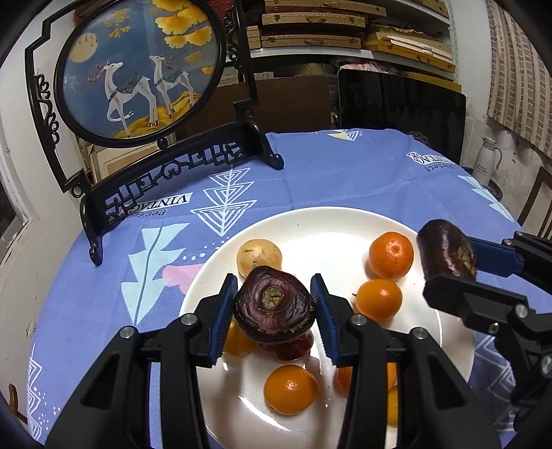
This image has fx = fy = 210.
Give me the range from the camera to point <282, 131>. Use mm.
Approx. 1029 mm
Next, the distance between the dark red fruit @ <293, 347> and the dark purple mangosteen @ <274, 304>. Use mm.
Approx. 51 mm
how far between the black carved stand @ <137, 69> and the pale round fruit @ <259, 258>
Use mm.
Approx. 341 mm
the depth at the dark red fruit @ <293, 347>, in mm?
Approx. 124 mm
what's the real distance point <253, 235> to the white plate @ <310, 227>
Use mm.
Approx. 64 mm
